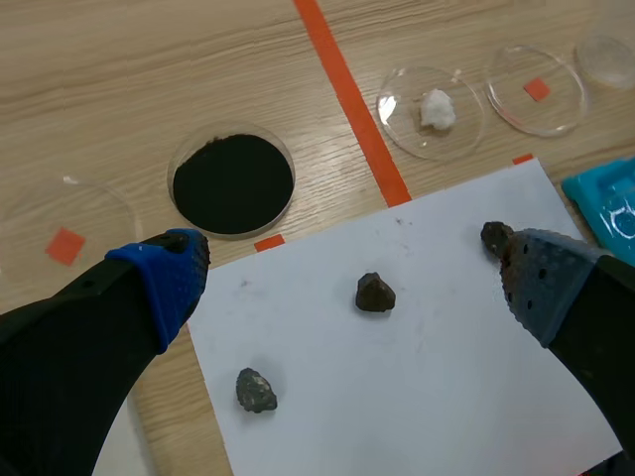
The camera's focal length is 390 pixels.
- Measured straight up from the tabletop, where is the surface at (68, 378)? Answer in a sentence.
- The surface at (68, 378) is 18.5 cm above the tabletop.
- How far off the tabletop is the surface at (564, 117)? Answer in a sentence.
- Relative to the tabletop, the height of the surface at (564, 117) is 0.0 cm.
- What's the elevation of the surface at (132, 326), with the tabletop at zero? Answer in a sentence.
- Measured up from the tabletop, the surface at (132, 326) is at 17.0 cm.
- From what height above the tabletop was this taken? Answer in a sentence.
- The lens's height over the tabletop is 26.1 cm.
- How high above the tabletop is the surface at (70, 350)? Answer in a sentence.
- Relative to the tabletop, the height of the surface at (70, 350) is 18.6 cm.
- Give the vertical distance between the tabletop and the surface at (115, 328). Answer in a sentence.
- Measured up from the tabletop, the surface at (115, 328) is at 17.6 cm.
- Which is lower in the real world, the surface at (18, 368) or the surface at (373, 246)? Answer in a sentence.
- The one that's lower is the surface at (373, 246).
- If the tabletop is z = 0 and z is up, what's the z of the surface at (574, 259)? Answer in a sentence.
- Relative to the tabletop, the height of the surface at (574, 259) is 18.6 cm.
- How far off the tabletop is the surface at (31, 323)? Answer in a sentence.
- Relative to the tabletop, the height of the surface at (31, 323) is 19.5 cm.
